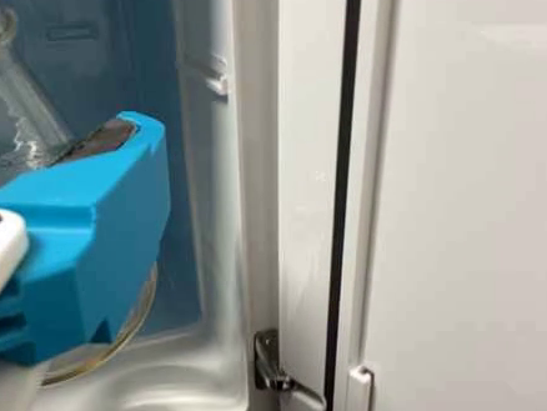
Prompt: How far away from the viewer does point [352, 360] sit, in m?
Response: I'd say 0.212 meters.

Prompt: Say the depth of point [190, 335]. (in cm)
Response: Roughly 31.5 centimeters.

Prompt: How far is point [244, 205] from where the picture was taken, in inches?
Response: About 8.8 inches.

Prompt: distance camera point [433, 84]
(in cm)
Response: Somewhere near 16.7 centimeters.

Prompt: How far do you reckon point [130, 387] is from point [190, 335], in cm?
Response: Straight line: 4.9 centimeters.

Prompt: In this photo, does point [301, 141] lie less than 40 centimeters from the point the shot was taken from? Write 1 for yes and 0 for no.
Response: 1

